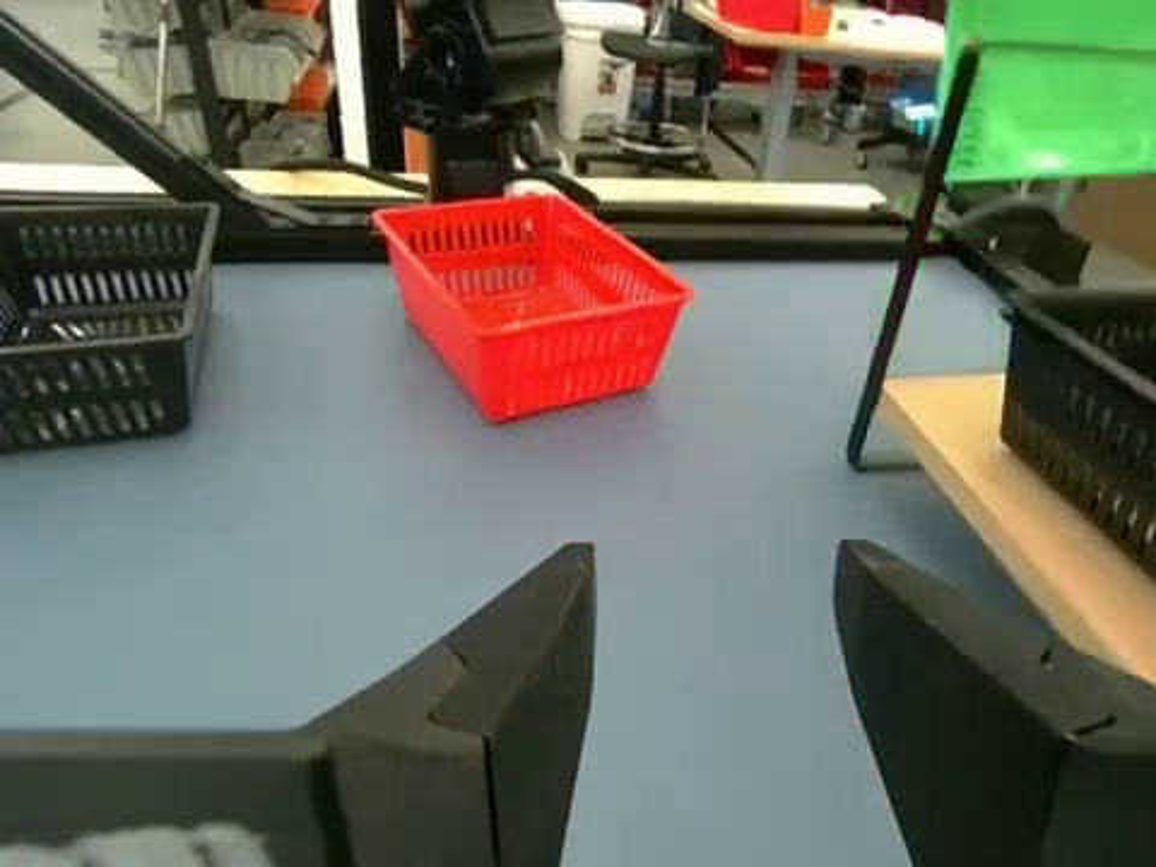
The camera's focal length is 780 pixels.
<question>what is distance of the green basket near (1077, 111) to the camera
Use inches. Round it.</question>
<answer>I'd estimate 11 inches.</answer>
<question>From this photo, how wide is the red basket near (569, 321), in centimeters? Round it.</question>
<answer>Around 13 centimeters across.</answer>
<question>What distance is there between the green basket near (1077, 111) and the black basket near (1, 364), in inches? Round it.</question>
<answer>approx 16 inches</answer>
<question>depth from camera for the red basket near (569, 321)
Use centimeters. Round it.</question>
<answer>34 centimeters or so.</answer>
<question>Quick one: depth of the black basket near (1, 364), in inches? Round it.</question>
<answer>11 inches, roughly.</answer>
